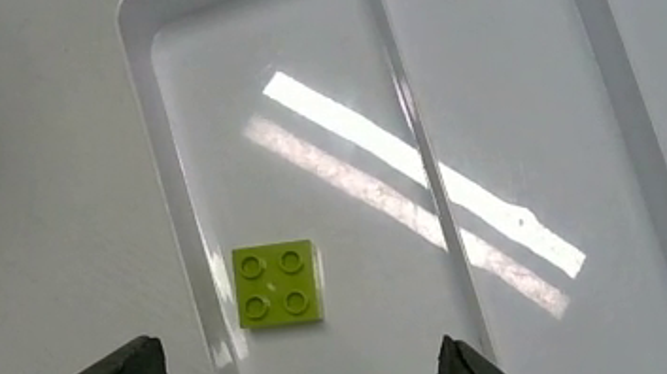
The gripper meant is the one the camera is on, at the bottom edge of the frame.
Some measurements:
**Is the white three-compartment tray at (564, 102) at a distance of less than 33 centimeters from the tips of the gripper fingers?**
Yes.

